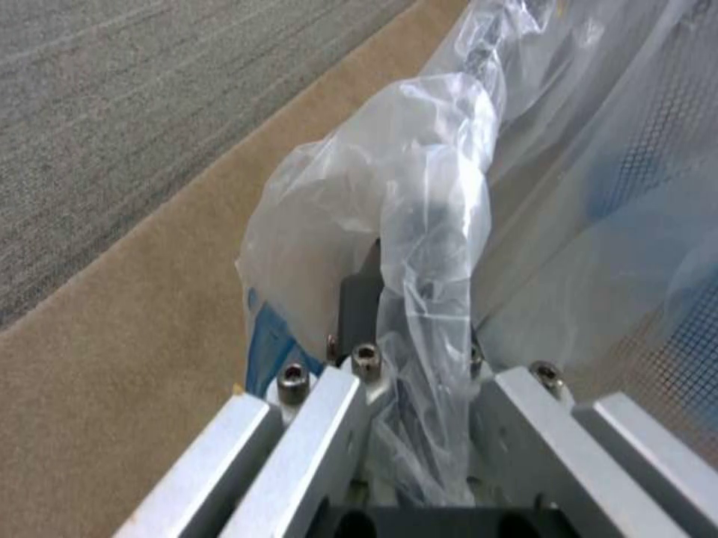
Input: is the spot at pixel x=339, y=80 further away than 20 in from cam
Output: yes
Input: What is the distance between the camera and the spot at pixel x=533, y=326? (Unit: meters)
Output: Close to 0.226 m.
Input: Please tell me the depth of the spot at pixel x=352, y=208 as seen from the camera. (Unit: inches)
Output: Roughly 5.4 in from the viewpoint.
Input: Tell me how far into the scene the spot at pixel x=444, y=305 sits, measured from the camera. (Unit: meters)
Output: 0.104 m or so.
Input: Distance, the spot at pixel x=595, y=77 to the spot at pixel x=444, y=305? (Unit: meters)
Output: Looks like 0.133 m.
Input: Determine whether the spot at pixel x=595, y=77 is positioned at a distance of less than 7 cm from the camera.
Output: no
